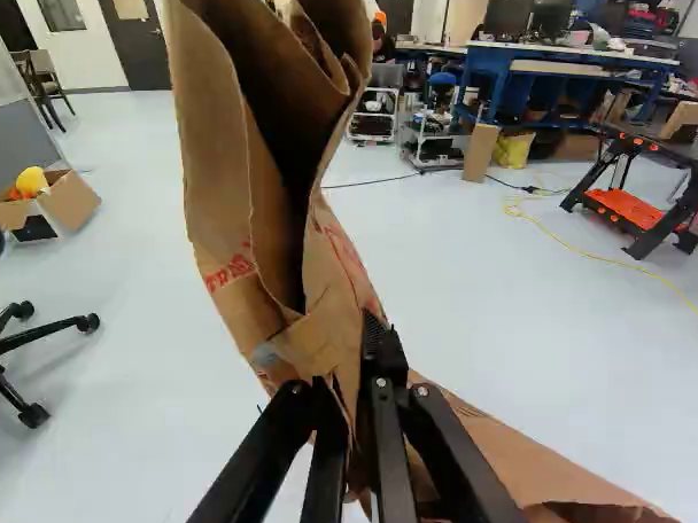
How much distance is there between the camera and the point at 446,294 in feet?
4.840

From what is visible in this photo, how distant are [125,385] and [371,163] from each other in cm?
272.1

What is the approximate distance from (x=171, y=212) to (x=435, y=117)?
2.622m

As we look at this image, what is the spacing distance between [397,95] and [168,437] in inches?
141.95

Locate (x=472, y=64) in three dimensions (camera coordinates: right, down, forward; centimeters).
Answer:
(124.3, -198.3, 277.5)

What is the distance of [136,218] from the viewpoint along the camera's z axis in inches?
82.76

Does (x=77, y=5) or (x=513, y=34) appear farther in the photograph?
(x=77, y=5)

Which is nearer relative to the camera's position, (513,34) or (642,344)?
(642,344)

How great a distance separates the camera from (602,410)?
97.6cm

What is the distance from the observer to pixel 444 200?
7.717ft

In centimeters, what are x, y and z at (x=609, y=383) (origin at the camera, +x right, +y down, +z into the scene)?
(107.3, 50.4, 105.6)

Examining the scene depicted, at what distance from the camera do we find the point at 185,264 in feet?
5.543

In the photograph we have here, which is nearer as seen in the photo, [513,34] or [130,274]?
[130,274]

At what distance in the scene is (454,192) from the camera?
8.122 ft

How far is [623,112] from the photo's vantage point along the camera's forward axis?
2861mm

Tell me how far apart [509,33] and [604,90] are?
4.202ft

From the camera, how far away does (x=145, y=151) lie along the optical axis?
323.3 centimetres

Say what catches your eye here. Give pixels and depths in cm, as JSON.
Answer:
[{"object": "open box", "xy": [74, 198], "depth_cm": 189.2}]
